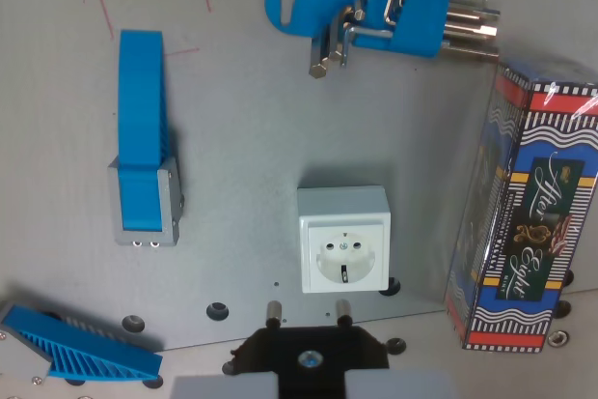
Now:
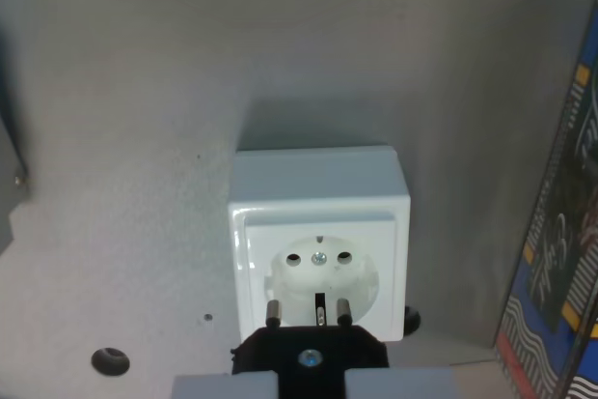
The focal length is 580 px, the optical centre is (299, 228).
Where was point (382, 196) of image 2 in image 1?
[376, 213]
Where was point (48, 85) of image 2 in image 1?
[201, 155]
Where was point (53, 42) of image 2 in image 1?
[206, 134]
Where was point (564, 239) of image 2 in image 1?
[472, 235]
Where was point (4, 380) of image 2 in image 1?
[153, 322]
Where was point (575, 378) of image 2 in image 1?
[477, 307]
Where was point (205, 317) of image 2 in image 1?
[275, 284]
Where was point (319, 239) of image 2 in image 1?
[345, 234]
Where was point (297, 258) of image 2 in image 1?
[332, 246]
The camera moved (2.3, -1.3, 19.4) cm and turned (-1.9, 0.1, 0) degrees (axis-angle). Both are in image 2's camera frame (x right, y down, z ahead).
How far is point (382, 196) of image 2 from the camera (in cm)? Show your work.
Match in image 1: (376, 213)
Lens distortion: small
With the camera's turn undone = (376, 213) rotated by (1.9, -0.1, 0) degrees = (375, 194)
Disparity in x = 375 - 382 = -7 px, too small to triangulate
Estimated depth: about 19.5 cm
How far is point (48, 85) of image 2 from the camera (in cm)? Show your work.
Match in image 1: (201, 155)
Lens distortion: small
With the camera's turn undone = (201, 155) rotated by (1.9, -0.1, 0) degrees = (199, 135)
Disparity in x = 199 - 48 = 151 px
Pixels from centre = 199 - 299 = -100 px
Depth = (focal length * move right - pixels from centre * move ahead) / disparity = (580 * 2.3 - (-100) * 19.4) / 151 = (1334 - (-1940)) / 151 = 3274 / 151 = 21.7 cm
